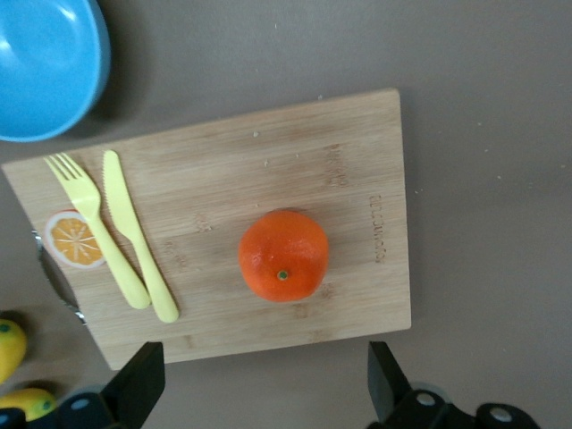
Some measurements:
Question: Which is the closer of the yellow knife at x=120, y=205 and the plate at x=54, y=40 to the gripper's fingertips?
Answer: yellow knife

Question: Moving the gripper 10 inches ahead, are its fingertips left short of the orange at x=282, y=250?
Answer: No.

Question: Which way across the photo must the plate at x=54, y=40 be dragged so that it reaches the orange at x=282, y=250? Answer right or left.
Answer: right

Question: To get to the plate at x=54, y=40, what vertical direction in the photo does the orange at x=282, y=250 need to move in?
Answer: up

